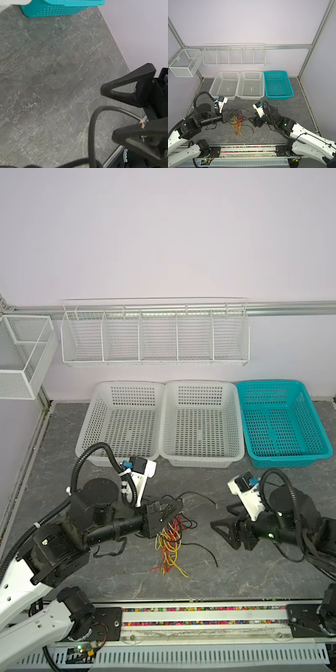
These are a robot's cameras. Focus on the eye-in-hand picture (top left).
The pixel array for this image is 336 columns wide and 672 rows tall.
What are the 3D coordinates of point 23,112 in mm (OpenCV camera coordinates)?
(-119, 52, 388)

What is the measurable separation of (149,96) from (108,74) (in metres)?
0.359

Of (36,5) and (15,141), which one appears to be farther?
(36,5)

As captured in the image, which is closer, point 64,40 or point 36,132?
point 36,132

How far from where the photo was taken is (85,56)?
0.583 meters

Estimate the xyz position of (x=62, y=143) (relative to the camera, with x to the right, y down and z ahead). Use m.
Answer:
(-0.046, 0.120, 0.420)

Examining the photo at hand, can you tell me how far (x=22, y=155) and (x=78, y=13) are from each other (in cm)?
45.4

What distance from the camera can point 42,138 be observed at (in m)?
0.395

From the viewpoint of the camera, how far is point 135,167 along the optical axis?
49.5 centimetres

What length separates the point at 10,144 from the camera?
351 mm

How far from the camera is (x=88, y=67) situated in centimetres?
57.4

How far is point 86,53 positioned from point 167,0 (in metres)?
0.342

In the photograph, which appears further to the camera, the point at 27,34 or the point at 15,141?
the point at 27,34

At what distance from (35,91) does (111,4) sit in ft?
1.732

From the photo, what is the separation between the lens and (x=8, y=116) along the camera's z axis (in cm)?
36.7

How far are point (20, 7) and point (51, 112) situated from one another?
0.845ft

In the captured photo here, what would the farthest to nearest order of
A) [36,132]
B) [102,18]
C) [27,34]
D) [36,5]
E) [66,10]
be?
[102,18], [66,10], [27,34], [36,5], [36,132]

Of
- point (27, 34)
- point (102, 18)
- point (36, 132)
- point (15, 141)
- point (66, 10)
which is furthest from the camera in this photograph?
point (102, 18)

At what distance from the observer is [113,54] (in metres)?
0.692

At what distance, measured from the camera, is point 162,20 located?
0.675 m

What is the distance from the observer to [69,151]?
0.427 m

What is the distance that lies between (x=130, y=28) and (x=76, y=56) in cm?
31.8

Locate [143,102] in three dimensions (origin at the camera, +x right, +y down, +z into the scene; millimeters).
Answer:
(88, 24, 278)
